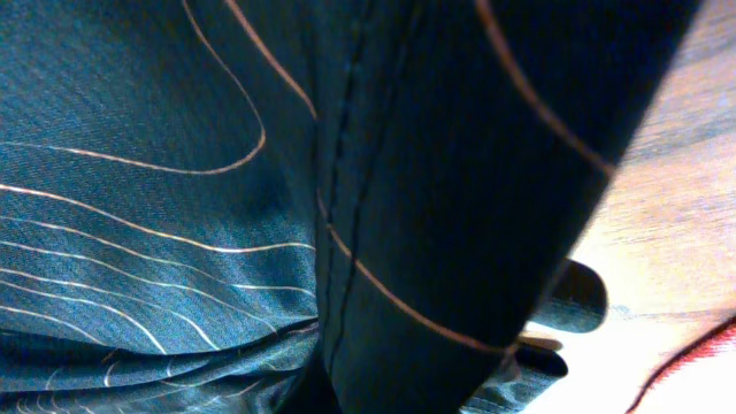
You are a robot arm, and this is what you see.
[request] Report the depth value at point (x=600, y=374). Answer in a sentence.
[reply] The distance between the lens and point (x=600, y=374) is 11.6cm.
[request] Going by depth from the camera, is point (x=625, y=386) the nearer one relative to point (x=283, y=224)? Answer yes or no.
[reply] no
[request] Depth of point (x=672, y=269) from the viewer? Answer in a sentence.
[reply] Measured from the camera, point (x=672, y=269) is 7.6cm away.
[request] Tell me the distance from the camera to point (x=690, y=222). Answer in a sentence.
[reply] The camera sees point (x=690, y=222) at a depth of 6.6cm.
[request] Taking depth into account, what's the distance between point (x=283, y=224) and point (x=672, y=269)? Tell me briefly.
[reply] Straight-line distance, point (x=283, y=224) to point (x=672, y=269): 8.0cm.
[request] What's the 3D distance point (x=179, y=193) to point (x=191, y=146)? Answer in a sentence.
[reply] A straight line from point (x=179, y=193) to point (x=191, y=146) would be 1.2cm long.
